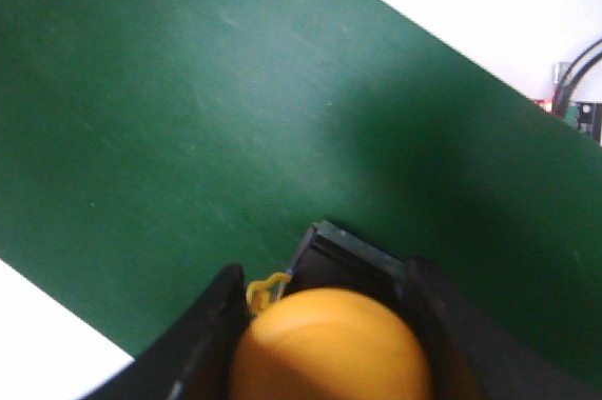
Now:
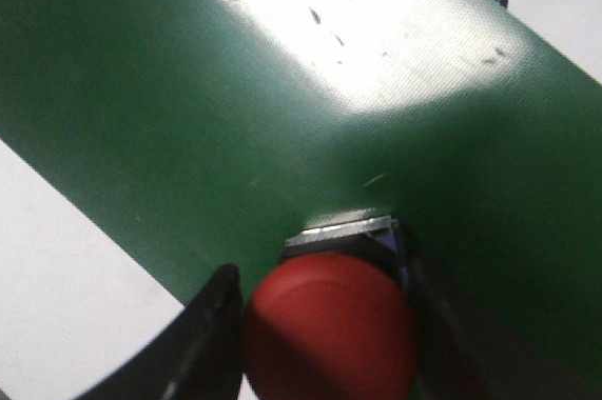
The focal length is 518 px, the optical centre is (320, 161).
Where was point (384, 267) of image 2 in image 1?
moved
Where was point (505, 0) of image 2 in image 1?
[601, 104]
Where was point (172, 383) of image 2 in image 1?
on the gripper
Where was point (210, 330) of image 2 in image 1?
on the gripper
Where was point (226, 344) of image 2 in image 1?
on the gripper
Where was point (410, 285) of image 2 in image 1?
on the gripper
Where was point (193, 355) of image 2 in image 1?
on the gripper
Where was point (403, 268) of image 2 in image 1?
on the gripper
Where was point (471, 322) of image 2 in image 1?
on the gripper
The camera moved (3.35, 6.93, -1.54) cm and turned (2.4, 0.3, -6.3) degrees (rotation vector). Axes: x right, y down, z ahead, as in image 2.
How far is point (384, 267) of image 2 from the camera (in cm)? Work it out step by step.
Match in image 1: it moved, so can't triangulate
Depth by eye ≈ 12.8 cm
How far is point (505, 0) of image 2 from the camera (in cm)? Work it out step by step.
Match in image 1: (601, 104)
Lens distortion: small
Corrected for the turn = (601, 104) rotated by (-2.4, -0.3, 6.3) degrees = (600, 157)
Parallax in y = 157 - 0 = 157 px
Pixels from centre = 157 - 161 = -4 px
Depth = (focal length · move down - pixels from centre · move ahead) / parallax = (518 · 6.93 - (-4) · (-1.54)) / 157 = (3589.74 - 6.16) / 157 = 3583.58 / 157 = 22.8 cm
